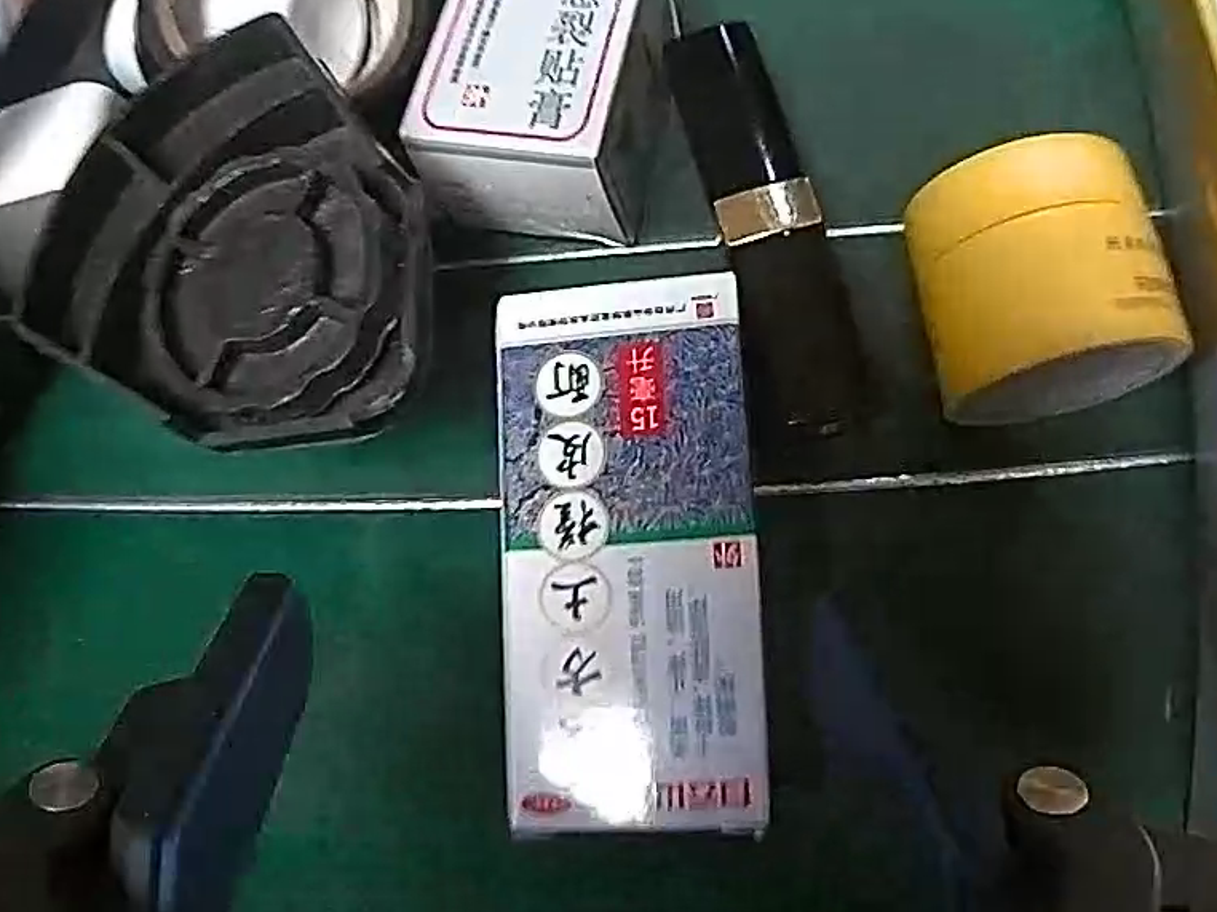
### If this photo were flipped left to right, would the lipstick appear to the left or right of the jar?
right

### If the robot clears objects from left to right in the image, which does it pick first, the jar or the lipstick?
the lipstick

